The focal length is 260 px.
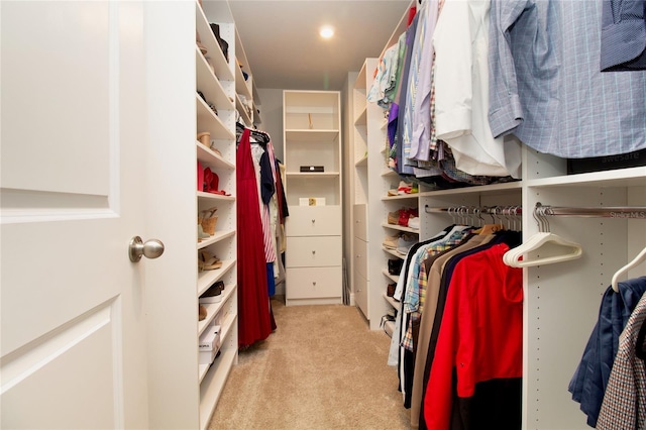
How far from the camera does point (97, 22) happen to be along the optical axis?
45cm

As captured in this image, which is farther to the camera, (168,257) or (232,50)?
(232,50)

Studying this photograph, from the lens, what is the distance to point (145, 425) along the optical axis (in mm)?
602

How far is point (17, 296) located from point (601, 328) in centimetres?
99

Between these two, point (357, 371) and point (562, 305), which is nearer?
point (562, 305)

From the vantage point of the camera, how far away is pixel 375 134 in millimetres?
2098

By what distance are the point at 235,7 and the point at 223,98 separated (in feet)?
2.83

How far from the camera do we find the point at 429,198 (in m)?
1.59

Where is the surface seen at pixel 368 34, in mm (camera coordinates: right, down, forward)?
(371, -1455, 2137)

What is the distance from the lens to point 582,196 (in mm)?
799

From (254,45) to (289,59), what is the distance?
13.0 inches

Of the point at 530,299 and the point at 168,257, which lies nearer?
the point at 530,299

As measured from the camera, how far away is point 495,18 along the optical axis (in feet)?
2.38

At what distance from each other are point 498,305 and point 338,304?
1.94 metres

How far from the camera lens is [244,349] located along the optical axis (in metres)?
1.81

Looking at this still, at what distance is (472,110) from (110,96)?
34.1 inches

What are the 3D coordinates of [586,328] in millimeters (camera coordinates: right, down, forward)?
(807, 347, 809)

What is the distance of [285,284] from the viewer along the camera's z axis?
279 cm

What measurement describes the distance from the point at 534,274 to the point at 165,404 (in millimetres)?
1402

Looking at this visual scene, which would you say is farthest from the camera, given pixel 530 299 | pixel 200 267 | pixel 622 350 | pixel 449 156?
pixel 200 267

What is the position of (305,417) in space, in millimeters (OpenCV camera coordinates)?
(-81, 932, 1218)

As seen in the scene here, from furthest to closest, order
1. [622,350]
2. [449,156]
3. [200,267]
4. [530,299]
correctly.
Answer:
[200,267] → [449,156] → [530,299] → [622,350]

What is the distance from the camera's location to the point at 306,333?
6.69 feet
